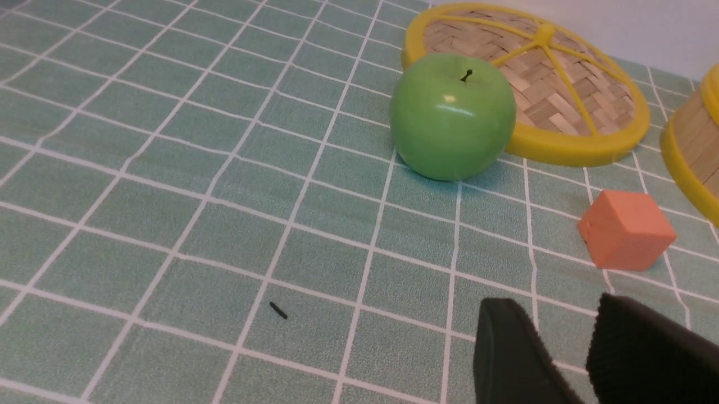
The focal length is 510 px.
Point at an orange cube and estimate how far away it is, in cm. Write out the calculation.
Pixel: (627, 233)
Endpoints: (593, 261), (654, 201)
Size in pixels = sqrt((654 - 593)**2 + (261 - 201)**2) = 86 px
Physical size ~ 5.2 cm
Depth = focal length * physical size / size in pixels = 510 * 5.2 / 86 = 30.8 cm
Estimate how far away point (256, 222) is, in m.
0.279
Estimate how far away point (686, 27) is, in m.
0.498
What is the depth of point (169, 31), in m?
0.388
